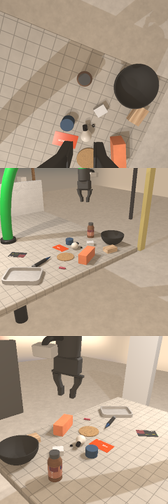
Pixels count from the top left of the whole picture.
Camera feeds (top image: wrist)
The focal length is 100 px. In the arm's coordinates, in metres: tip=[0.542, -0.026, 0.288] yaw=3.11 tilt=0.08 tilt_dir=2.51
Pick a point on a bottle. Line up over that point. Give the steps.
Bottle: at (84, 78)
Spot straight below the gripper: (85, 100)
Offset right in the image ≈ -0.001 m
Offset up in the image ≈ 0.079 m
Image right, in the arm's axes = (cos(yaw), sin(yaw)) = (cos(3.11), sin(3.11)) = (-1.000, 0.032)
Image up, in the arm's axes = (-sin(yaw), cos(yaw)) = (-0.032, -1.000)
Move = offset right * image right + offset up * image up = -0.001 * (-1.000, 0.032) + 0.079 * (-0.032, -1.000) = (-0.002, -0.079) m
New position = tip + move = (0.542, -0.026) + (-0.002, -0.079) = (0.540, -0.105) m
Length of the move = sqrt((-0.002)^2 + (-0.079)^2) = 0.079 m
Lined up already (within 0.02 m)? 0.079 >= 0.02, so no
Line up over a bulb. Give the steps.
Bulb: at (85, 134)
Spot straight below the gripper: (85, 100)
Offset right in the image ≈ 0.003 m
Offset up in the image ≈ -0.106 m
Image right, in the arm's axes = (cos(yaw), sin(yaw)) = (cos(3.11), sin(3.11)) = (-1.000, 0.032)
Image up, in the arm's axes = (-sin(yaw), cos(yaw)) = (-0.032, -1.000)
Move = offset right * image right + offset up * image up = 0.003 * (-1.000, 0.032) + (-0.106) * (-0.032, -1.000) = (0.000, 0.106) m
New position = tip + move = (0.542, -0.026) + (0.000, 0.106) = (0.542, 0.080) m
Length of the move = sqrt(0.000^2 + 0.106^2) = 0.106 m
Lined up already (within 0.02 m)? 0.106 >= 0.02, so no
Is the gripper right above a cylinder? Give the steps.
Cylinder: at (67, 123)
Spot straight below the gripper: (85, 100)
Offset right in the image ≈ -0.057 m
Offset up in the image ≈ -0.069 m
Image right, in the arm's axes = (cos(yaw), sin(yaw)) = (cos(3.11), sin(3.11)) = (-1.000, 0.032)
Image up, in the arm's axes = (-sin(yaw), cos(yaw)) = (-0.032, -1.000)
Move = offset right * image right + offset up * image up = -0.057 * (-1.000, 0.032) + (-0.069) * (-0.032, -1.000) = (0.059, 0.067) m
New position = tip + move = (0.542, -0.026) + (0.059, 0.067) = (0.601, 0.041) m
Length of the move = sqrt(0.059^2 + 0.067^2) = 0.089 m
Lined up (within 0.02 m)? 0.089 >= 0.02, so no
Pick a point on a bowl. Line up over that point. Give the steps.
Bowl: at (136, 86)
Spot straight below the gripper: (85, 100)
Offset right in the image ≈ 0.174 m
Offset up in the image ≈ 0.054 m
Image right, in the arm's axes = (cos(yaw), sin(yaw)) = (cos(3.11), sin(3.11)) = (-1.000, 0.032)
Image up, in the arm's axes = (-sin(yaw), cos(yaw)) = (-0.032, -1.000)
Move = offset right * image right + offset up * image up = 0.174 * (-1.000, 0.032) + 0.054 * (-0.032, -1.000) = (-0.176, -0.048) m
New position = tip + move = (0.542, -0.026) + (-0.176, -0.048) = (0.366, -0.074) m
Length of the move = sqrt((-0.176)^2 + (-0.048)^2) = 0.182 m
Lined up already (within 0.02 m)? 0.182 >= 0.02, so no
